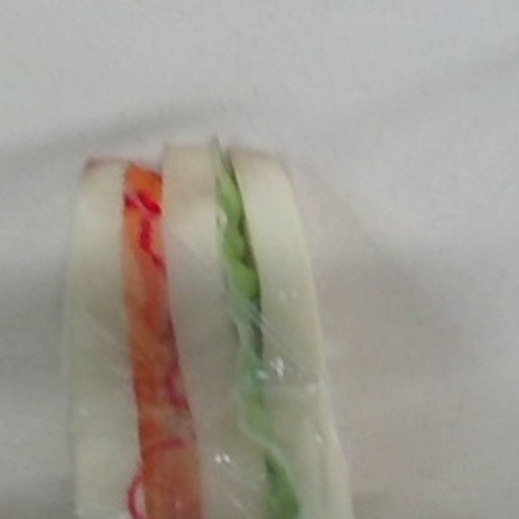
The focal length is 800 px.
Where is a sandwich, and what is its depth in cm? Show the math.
Location: (211, 478)
Edges: (73, 473), (344, 462)
Span in pixels = √((344 − 73)² + (473 − 462)²) = 271 px
True span ≈ 5.1 cm
Depth = focal length × true span / span in pixels = 800 × 5.1 / 271 = 15.1 cm
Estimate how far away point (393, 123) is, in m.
0.183
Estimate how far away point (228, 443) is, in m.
0.145
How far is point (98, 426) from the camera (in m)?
0.151
